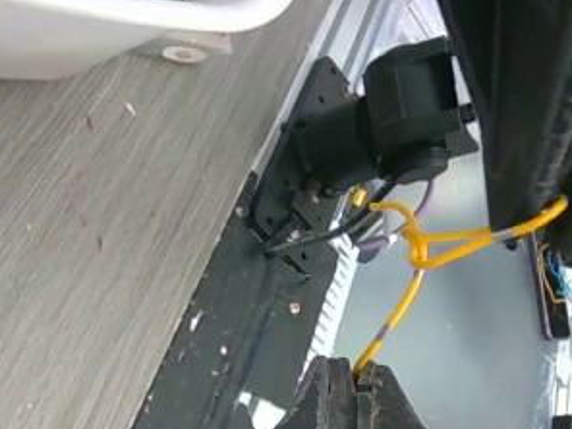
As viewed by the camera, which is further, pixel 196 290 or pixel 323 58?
pixel 323 58

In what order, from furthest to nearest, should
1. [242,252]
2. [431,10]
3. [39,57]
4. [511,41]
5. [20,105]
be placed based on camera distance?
[431,10]
[242,252]
[20,105]
[39,57]
[511,41]

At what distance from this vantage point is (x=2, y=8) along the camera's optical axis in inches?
11.11

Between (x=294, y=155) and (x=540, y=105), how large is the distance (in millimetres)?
468

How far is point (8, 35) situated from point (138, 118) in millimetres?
170

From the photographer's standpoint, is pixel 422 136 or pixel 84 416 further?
pixel 422 136

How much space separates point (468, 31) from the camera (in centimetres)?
15.3

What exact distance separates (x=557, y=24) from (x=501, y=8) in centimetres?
3.1

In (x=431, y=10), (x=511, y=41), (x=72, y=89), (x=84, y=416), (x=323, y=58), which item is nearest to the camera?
(x=511, y=41)

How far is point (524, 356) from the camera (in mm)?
835

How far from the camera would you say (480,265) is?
80.5 centimetres

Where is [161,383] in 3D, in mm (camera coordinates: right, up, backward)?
(-72, -99, -447)

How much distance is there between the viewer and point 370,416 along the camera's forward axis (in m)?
0.103

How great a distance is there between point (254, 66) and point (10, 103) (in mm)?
217

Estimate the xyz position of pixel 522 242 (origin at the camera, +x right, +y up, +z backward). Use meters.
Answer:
(0.291, -0.034, -0.910)

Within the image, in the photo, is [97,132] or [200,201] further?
[200,201]

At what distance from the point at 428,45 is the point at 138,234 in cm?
22.6

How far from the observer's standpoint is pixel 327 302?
58.4 cm

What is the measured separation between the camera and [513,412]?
0.778m

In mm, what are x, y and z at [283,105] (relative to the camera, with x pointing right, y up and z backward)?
(-1, 85, -611)

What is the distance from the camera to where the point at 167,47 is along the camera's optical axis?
1.670 ft

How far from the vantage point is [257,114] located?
1.917 feet

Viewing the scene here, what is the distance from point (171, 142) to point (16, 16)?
218 millimetres
